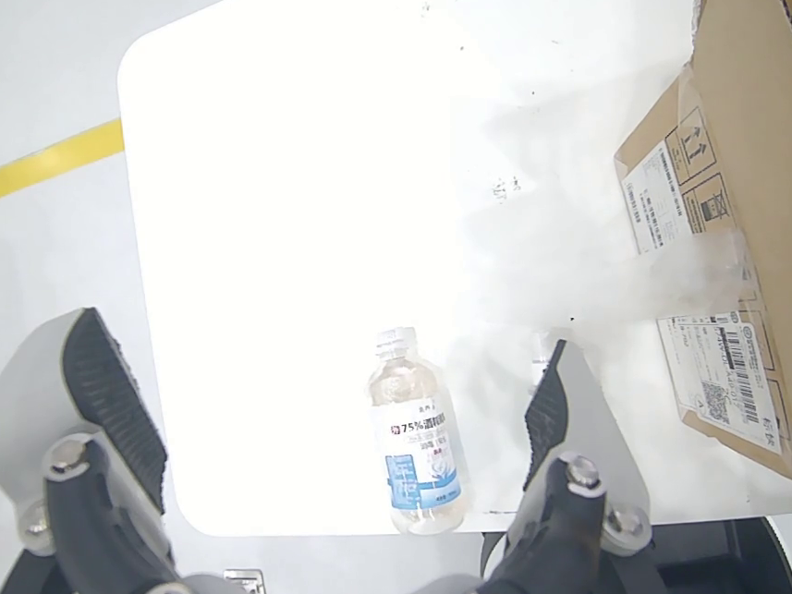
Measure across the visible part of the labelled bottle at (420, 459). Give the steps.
Physical size ≈ 17.8 cm
Opposite edges: (392, 328), (437, 533)
Apparent size = √((437 - 392)² + (533 - 328)²) = 210 px
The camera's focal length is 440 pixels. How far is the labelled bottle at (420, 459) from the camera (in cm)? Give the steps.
Distance from the camera = focal length · physical size / apparent size = 440 · 17.8 / 210 = 37.3 cm
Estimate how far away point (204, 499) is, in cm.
50.3
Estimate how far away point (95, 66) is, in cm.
133.7
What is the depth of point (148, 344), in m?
1.243
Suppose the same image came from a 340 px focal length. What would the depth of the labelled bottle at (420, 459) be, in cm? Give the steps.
Distance from the camera = focal length · physical size / apparent size = 340 · 17.8 / 210 = 28.8 cm
